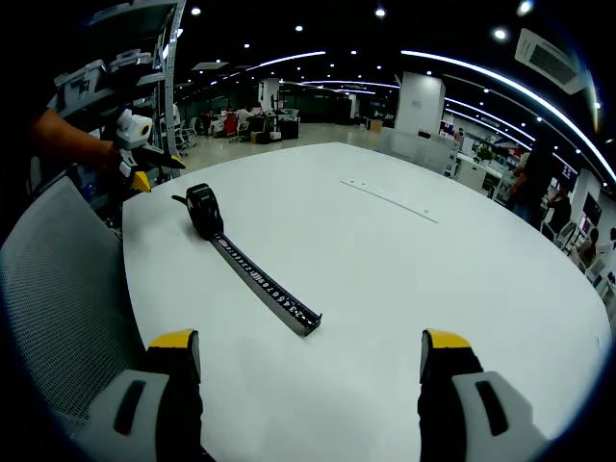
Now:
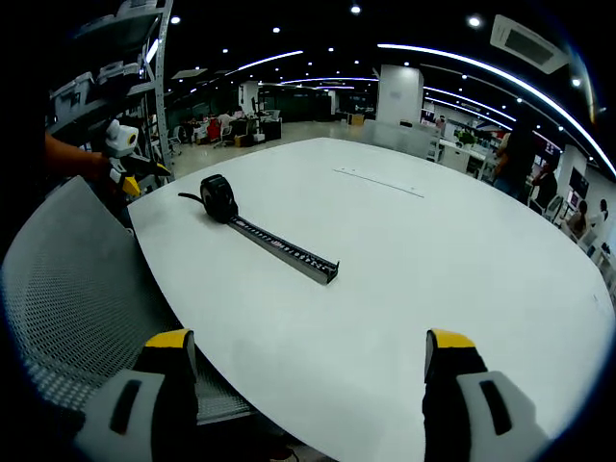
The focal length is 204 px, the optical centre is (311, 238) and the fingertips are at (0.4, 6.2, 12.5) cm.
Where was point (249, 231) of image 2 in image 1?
[230, 254]
